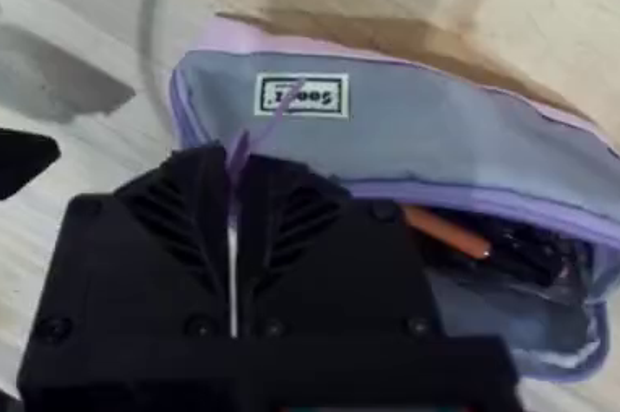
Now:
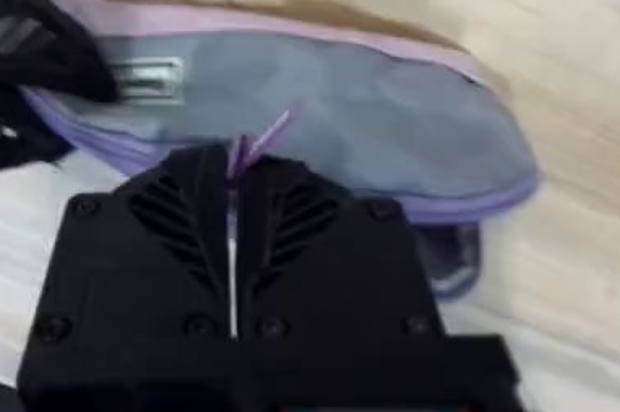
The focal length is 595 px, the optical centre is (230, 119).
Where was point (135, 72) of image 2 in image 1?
[296, 98]
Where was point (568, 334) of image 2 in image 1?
out of view
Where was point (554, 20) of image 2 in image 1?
out of view
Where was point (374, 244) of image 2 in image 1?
on the gripper
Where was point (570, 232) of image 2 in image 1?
out of view
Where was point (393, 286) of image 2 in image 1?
on the gripper
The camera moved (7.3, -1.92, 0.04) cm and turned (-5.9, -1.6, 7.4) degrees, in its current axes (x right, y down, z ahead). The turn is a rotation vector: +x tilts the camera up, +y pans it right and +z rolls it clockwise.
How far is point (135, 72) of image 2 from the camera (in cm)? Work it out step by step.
Match in image 1: (296, 98)
Lens distortion: small
With the camera's turn undone = (296, 98) rotated by (5.9, 1.6, -7.4) degrees = (306, 27)
Disparity in x = 306 - 135 = 171 px
Pixels from centre = 306 - 230 = 76 px
Depth = (focal length · move right - pixels from centre · move ahead) / disparity = (595 · 7.3 - 76 · 0.04) / 171 = (4343.5 - 3.04) / 171 = 4340.46 / 171 = 25.4 cm
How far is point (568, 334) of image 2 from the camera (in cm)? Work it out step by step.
Match in image 1: out of view, so can't triangulate
Estimated depth ≈ 35.4 cm
